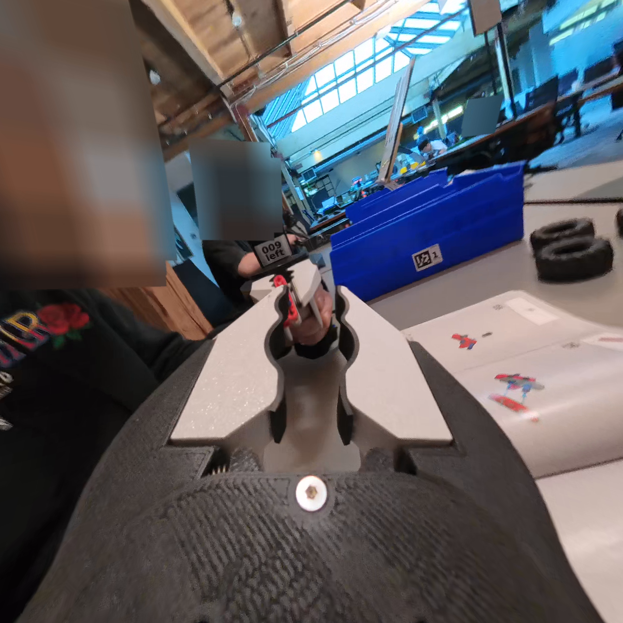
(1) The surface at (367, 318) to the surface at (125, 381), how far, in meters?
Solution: Close to 0.345 m.
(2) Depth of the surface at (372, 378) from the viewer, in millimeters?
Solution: Somewhere near 79 mm.
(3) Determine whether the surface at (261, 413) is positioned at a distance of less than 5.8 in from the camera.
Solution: yes
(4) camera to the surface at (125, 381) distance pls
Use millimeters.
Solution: About 324 mm from the camera.
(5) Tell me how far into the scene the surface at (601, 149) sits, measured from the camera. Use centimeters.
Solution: Estimated at 315.7 cm.
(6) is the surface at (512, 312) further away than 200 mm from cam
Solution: yes
